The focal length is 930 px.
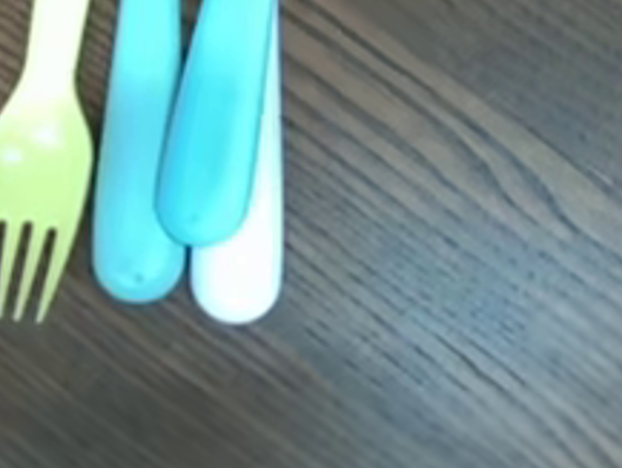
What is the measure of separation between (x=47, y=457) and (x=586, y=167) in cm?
15.3

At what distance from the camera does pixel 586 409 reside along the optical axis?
0.237 metres

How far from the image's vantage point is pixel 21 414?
223mm

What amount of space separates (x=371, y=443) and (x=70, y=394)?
0.075 meters

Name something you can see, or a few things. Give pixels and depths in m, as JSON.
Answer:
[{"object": "yellow-green fork", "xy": [35, 122], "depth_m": 0.219}]

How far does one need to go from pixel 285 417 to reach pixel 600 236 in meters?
0.091

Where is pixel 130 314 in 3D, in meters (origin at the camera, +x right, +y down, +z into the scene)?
(-0.045, 0.020, 0.227)

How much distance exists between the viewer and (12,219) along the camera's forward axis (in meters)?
0.219

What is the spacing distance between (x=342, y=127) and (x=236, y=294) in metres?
0.050

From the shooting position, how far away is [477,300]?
0.773ft

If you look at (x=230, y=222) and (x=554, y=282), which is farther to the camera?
(x=554, y=282)

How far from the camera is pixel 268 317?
9.06 inches

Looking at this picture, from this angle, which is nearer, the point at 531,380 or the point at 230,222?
the point at 230,222

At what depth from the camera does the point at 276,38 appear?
23.1 cm

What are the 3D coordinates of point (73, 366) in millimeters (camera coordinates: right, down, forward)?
(-59, 32, 225)

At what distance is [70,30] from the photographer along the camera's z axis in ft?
0.730

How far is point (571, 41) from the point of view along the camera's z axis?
24.2 cm

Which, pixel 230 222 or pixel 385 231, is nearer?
pixel 230 222
